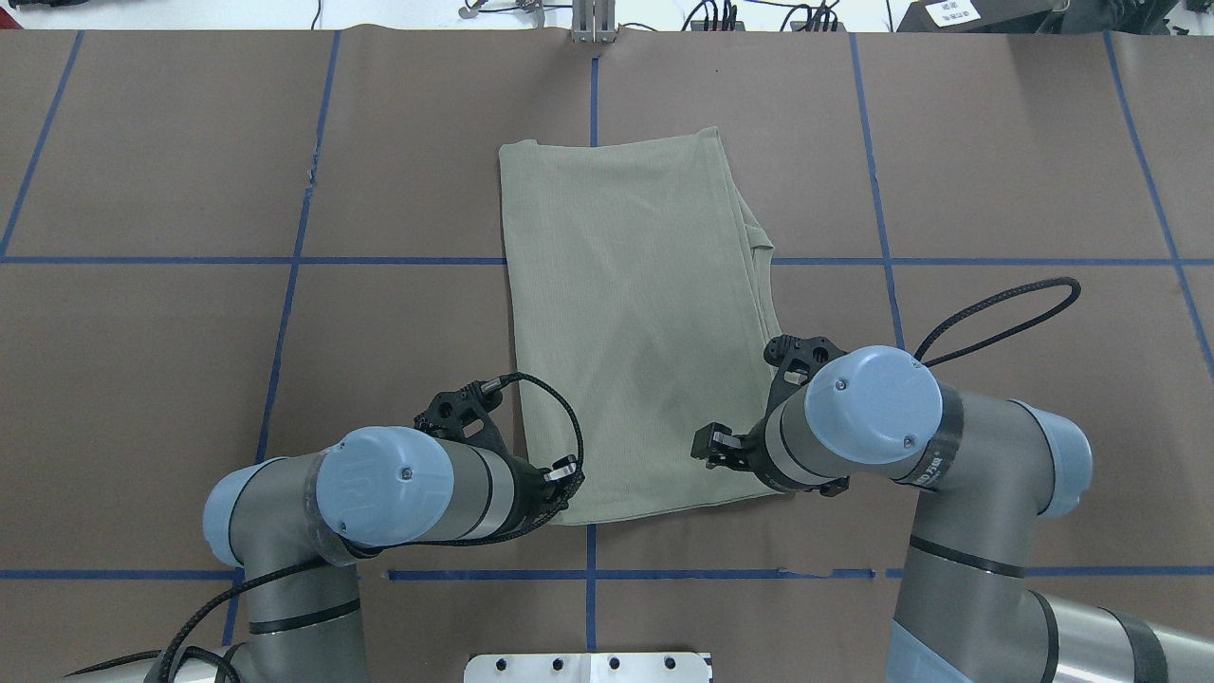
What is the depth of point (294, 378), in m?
0.83
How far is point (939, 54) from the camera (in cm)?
102.8
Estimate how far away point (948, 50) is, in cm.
103.2
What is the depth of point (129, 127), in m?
0.97
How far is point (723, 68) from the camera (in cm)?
102.2
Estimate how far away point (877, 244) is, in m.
0.91
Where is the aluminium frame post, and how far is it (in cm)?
(593, 21), 99.1 cm
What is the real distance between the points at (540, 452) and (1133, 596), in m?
0.70
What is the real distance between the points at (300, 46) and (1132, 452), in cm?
128.9
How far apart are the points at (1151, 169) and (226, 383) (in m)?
1.31
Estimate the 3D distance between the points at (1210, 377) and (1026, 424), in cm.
63.3
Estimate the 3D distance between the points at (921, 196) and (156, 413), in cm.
105.1
